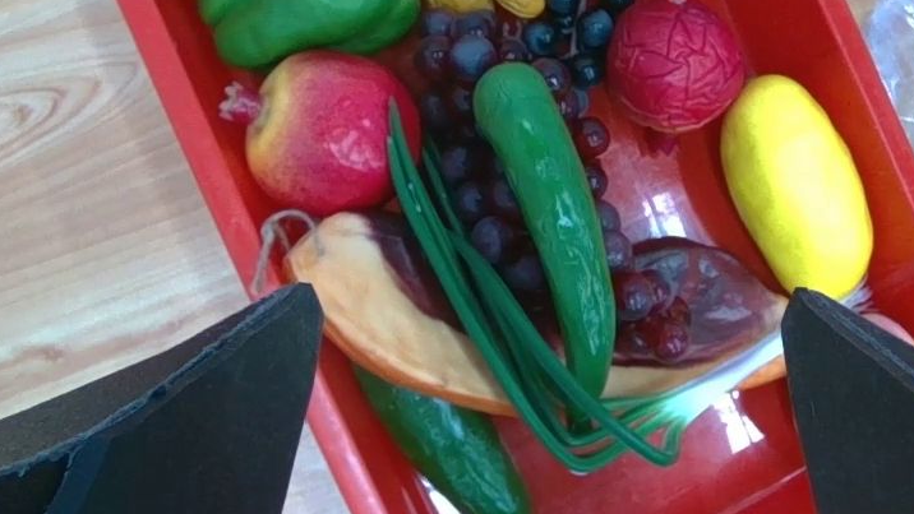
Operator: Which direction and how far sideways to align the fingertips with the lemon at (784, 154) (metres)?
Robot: Approximately 0.106 m to the right.
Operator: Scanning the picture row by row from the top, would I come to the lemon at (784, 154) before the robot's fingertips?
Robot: Yes.
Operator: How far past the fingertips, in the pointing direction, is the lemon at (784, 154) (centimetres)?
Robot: Approx. 18.6 cm.
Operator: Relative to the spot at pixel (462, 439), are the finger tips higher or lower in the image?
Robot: The finger tips are higher in the image.
